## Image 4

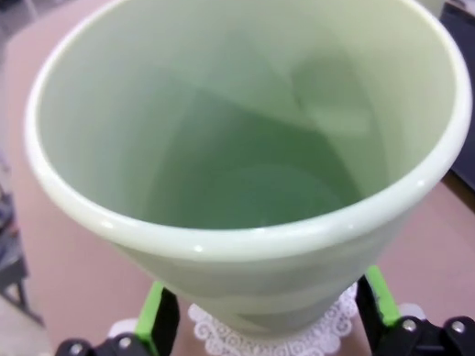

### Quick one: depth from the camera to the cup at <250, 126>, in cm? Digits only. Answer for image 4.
12.5

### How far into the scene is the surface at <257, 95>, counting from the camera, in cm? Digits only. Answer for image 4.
11.4

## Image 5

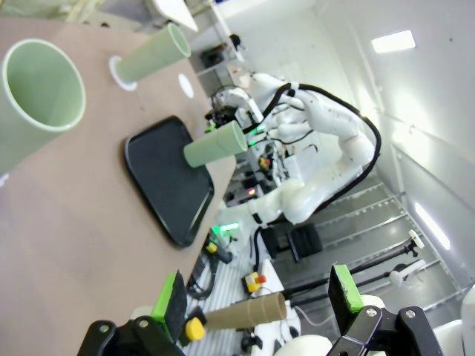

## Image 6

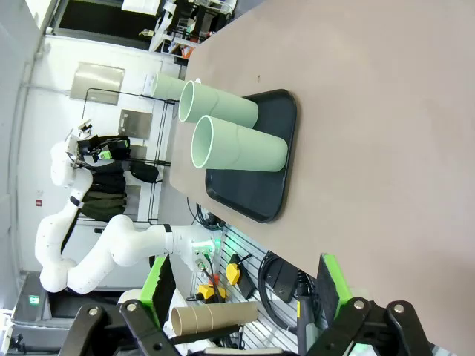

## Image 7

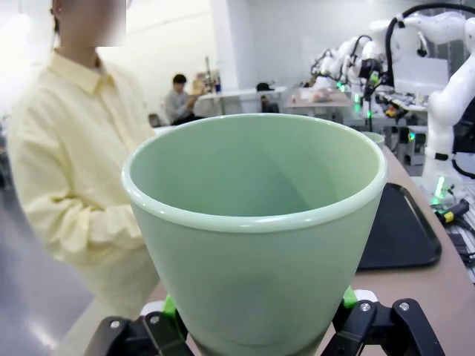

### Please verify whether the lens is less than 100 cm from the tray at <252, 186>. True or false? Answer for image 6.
true

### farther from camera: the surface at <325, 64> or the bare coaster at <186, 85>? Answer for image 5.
surface at <325, 64>

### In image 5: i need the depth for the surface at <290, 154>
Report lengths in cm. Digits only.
281.9

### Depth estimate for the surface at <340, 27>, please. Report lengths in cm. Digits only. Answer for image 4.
8.5

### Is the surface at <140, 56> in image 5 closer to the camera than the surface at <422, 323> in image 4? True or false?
false

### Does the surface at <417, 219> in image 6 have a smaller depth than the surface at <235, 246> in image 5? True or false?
true

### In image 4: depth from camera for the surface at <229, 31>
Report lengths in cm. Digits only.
9.6

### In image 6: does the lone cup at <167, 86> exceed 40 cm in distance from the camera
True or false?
true

